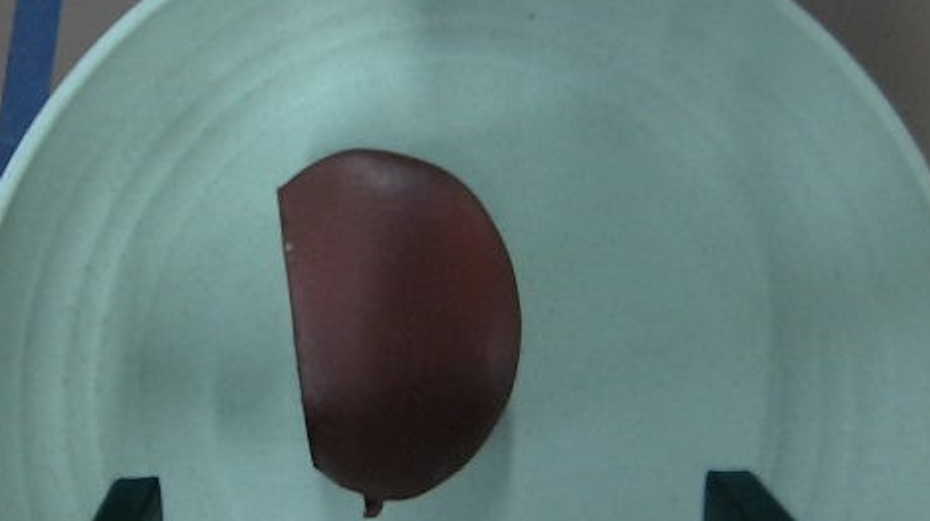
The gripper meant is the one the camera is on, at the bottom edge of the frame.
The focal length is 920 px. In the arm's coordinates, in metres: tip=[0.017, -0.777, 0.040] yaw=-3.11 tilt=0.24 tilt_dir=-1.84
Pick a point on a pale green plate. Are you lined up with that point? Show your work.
Pale green plate: at (744, 282)
Going straight down, the gripper lands at: (427, 500)
Offset right in the image ≈ 0.074 m
Offset up in the image ≈ 0.037 m
Image right, in the arm's axes = (cos(yaw), sin(yaw)) = (cos(-3.11), sin(-3.11)) = (-1.000, -0.032)
Image up, in the arm's axes = (-sin(yaw), cos(yaw)) = (0.032, -1.000)
Move = offset right · image right + offset up · image up = 0.074 · (-1.000, -0.032) + 0.037 · (0.032, -1.000) = (-0.073, -0.039) m
New position = tip + move = (0.017, -0.777) + (-0.073, -0.039) = (-0.056, -0.816) m
Length of the move = √((-0.073)² + (-0.039)²) = 0.083 m
Lined up (within 0.02 m)? 0.083 ≥ 0.02, so no
